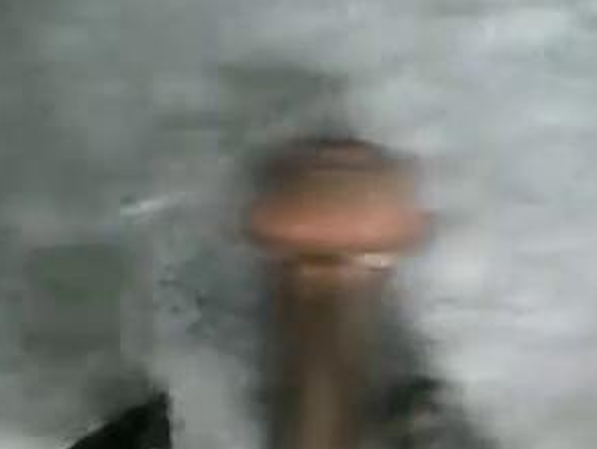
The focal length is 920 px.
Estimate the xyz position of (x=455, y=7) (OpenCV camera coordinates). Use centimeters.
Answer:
(1.6, -2.2, 9.7)

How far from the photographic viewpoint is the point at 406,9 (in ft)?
0.316

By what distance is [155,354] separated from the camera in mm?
105

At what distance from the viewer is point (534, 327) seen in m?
0.108

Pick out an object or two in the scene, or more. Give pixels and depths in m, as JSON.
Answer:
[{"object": "bolt", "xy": [314, 413], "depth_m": 0.103}]

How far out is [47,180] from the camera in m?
0.098

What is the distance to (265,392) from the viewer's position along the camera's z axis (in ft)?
0.354

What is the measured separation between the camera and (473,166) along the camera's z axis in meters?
0.102

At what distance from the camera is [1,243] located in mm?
100

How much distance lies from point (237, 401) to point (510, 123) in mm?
44

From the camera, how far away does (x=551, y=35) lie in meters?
0.098

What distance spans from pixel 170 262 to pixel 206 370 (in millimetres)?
14

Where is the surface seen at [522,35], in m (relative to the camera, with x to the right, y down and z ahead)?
(0.023, -0.019, 0.098)

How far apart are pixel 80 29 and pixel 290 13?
2.1 centimetres

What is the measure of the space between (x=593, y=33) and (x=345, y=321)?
3.9cm
